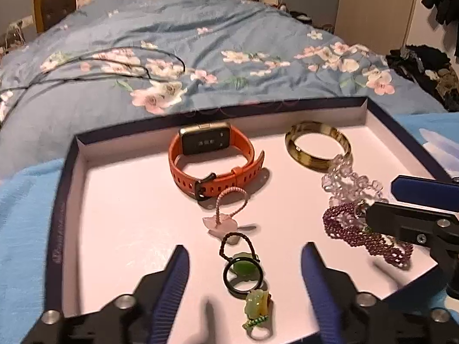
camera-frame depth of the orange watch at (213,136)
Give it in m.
0.213 meters
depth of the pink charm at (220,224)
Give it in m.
0.163 meters
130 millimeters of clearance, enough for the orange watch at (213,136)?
yes
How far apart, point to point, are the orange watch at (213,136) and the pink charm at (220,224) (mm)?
81 millimeters
